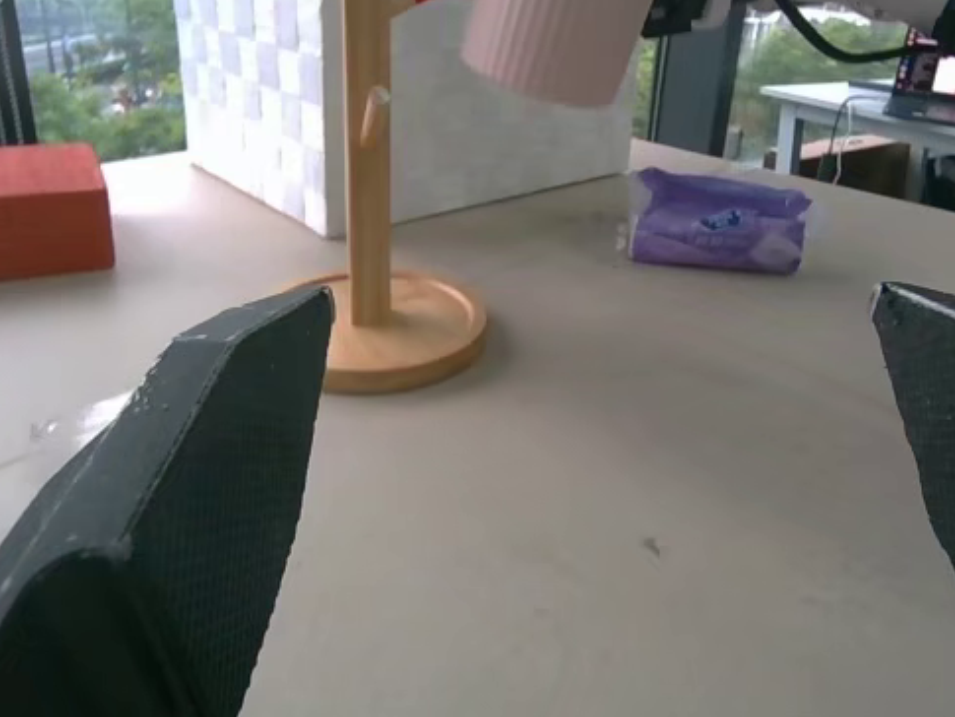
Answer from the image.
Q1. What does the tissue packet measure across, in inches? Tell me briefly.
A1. Probably around 2.3 inches.

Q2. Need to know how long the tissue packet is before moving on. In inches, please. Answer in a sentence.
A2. It's 4.5 inches long.

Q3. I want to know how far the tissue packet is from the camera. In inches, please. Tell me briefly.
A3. Approximately 20.1 inches.

